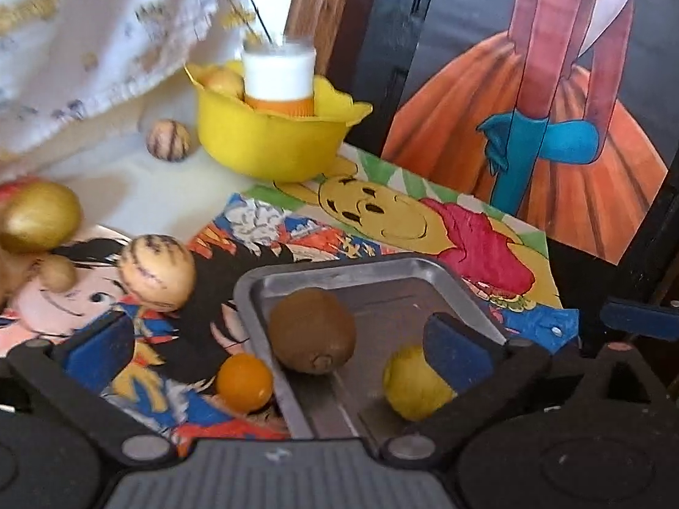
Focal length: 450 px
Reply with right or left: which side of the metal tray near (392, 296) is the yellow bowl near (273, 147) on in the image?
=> Left.
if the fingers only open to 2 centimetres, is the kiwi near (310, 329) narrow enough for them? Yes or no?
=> No.
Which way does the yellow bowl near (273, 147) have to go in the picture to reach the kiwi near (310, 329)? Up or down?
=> Down.
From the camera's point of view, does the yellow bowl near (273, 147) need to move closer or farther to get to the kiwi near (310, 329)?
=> Closer.
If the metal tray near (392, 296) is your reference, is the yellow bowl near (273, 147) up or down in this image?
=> Up.
